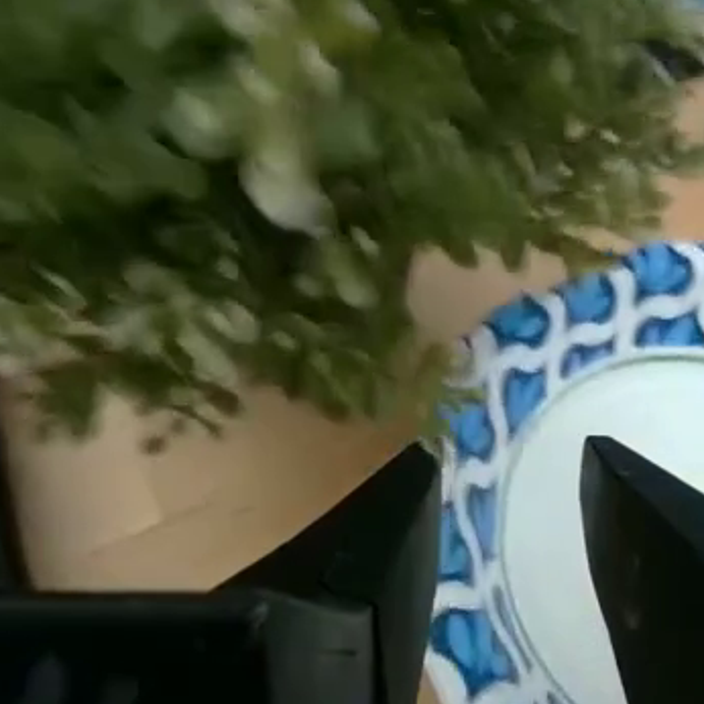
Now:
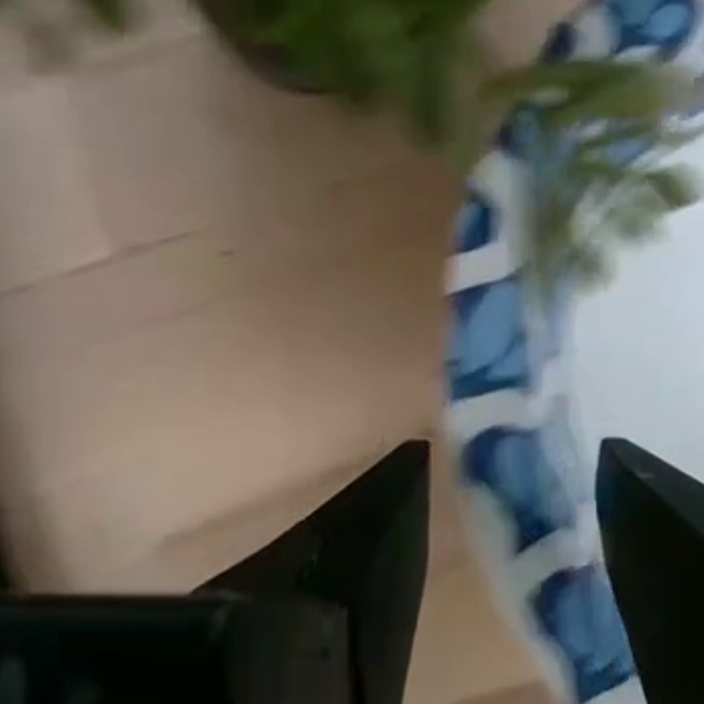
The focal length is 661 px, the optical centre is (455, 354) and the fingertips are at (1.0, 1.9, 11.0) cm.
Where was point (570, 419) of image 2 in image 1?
[511, 602]
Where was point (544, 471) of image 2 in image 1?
[486, 641]
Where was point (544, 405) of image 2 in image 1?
[485, 590]
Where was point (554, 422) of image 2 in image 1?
[493, 608]
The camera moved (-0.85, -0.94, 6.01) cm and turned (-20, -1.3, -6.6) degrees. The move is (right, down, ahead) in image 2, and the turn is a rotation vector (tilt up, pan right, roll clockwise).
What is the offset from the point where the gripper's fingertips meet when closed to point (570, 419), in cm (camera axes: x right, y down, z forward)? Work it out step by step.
In image 1: (511, 602)
Lens distortion: small
Corrected for the turn = (511, 602) rotated by (20, 1.3, 6.6) degrees = (508, 366)
Shift in x = 508 - 570 = -62 px
Pixels from centre = 508 - 455 = 53 px
Depth = (focal length · move right - pixels from centre · move ahead) / shift = (661 · (-0.85) - 53 · 6.01) / (-62) = (-561.85 - 318.53) / (-62) = -880.38 / (-62) = 14.2 cm
Right of the camera = (x - centre x) · depth / focal length = (570 - 455) · 14.2 / 661 = 2.5 cm
Down from the camera = (y - centre y) · depth / focal length = (419 - 354) · 14.2 / 661 = 1.4 cm
Offset = (right, down, depth) - fingertips = (2.5, 1.4, 14.2) - (1.0, 1.9, 11.0) = (1.5, -0.5, 3.2) cm
Between the fingers? no
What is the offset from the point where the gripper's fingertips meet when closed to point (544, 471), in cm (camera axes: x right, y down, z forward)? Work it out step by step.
In image 1: (486, 641)
Lens distortion: small
Corrected for the turn = (486, 641) rotated by (20, 1.3, 6.6) degrees = (480, 397)
Shift in y = 397 - 471 = -74 px
Pixels from centre = 397 - 354 = 43 px
Depth = (focal length · move down - pixels from centre · move ahead) / shift = (661 · (-0.94) - 43 · 6.01) / (-74) = (-621.34 - 258.43) / (-74) = -879.77 / (-74) = 11.9 cm
Right of the camera = (x - centre x) · depth / focal length = (544 - 455) · 11.9 / 661 = 1.6 cm
Down from the camera = (y - centre y) · depth / focal length = (471 - 354) · 11.9 / 661 = 2.1 cm
Offset = (right, down, depth) - fingertips = (1.6, 2.1, 11.9) - (1.0, 1.9, 11.0) = (0.6, 0.2, 0.9) cm
Between the fingers? maybe
